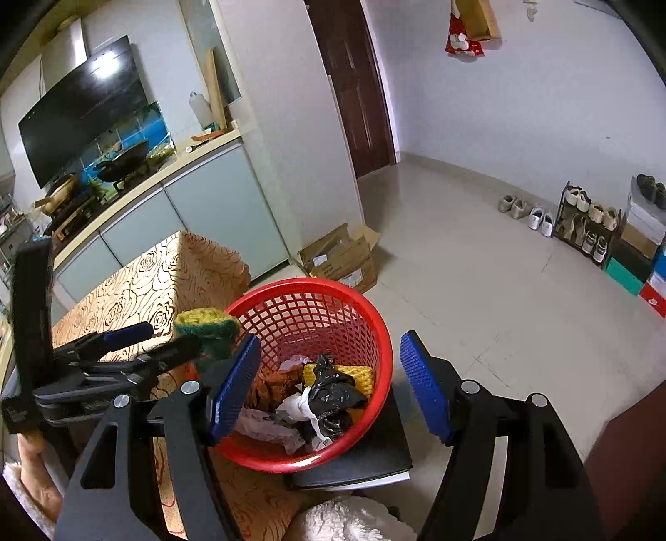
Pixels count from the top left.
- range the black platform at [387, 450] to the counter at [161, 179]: 111.8 centimetres
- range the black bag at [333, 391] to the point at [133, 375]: 14.9 centimetres
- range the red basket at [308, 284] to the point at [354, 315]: 6.1 centimetres
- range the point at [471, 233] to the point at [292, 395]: 133.3 centimetres
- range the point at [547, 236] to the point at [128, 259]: 213.5 centimetres
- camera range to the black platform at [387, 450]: 28.3 centimetres
